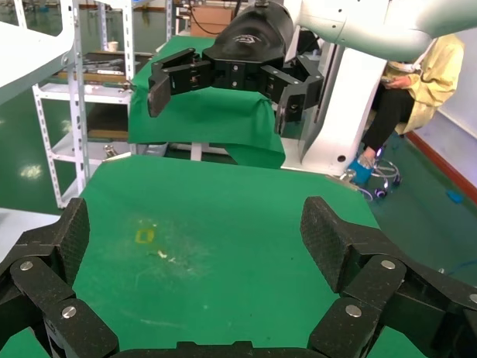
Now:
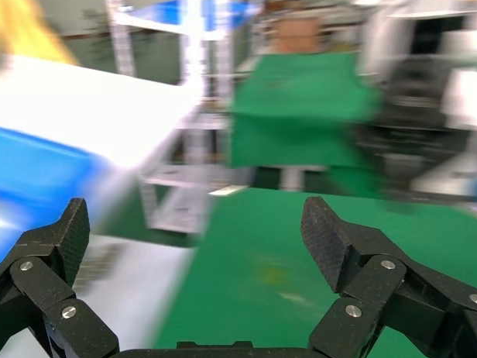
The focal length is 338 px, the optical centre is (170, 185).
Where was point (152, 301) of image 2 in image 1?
hidden
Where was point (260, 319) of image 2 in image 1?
[124, 276]
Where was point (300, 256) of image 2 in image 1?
[175, 218]
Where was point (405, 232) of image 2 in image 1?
[273, 196]
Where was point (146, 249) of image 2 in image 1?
[28, 218]
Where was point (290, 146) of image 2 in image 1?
[191, 123]
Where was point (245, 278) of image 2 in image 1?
[117, 239]
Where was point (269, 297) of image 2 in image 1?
[138, 256]
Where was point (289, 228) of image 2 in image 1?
[169, 193]
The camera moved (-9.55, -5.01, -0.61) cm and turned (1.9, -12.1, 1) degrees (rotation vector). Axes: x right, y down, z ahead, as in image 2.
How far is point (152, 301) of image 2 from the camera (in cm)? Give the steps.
Match in image 1: hidden, so can't triangulate
Depth ~ 68.3 cm
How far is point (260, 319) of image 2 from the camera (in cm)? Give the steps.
Match in image 1: (124, 276)
Lens distortion: small
Without the rotation = (124, 276) rotated by (-1.9, 12.1, -1) degrees = (197, 288)
Disparity in x = 197 - 260 = -63 px
Pixels from centre = 197 - 170 = 27 px
Depth = (focal length * move right - pixels from centre * move ahead) / disparity = (338 * (-9.55) - 27 * (-0.61)) / (-63) = (-3227.9 - (-16.47)) / (-63) = -3211.43 / (-63) = 51.0 cm
